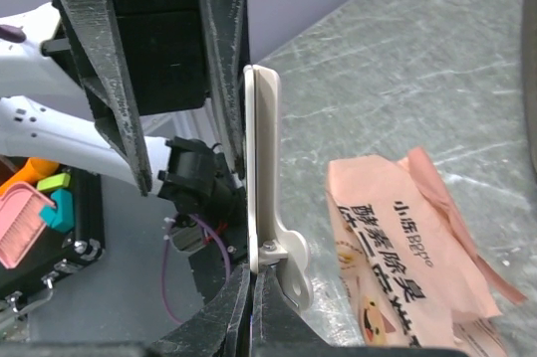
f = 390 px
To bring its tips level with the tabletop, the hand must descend 35.6 cm.
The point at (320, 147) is 0.0 cm above the tabletop.
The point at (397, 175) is 14.1 cm above the tabletop.
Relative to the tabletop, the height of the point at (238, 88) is 37.5 cm.
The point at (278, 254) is 35.4 cm above the tabletop.
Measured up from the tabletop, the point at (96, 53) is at 41.0 cm.
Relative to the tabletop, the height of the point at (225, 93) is 37.8 cm.
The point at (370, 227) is 16.8 cm above the tabletop.
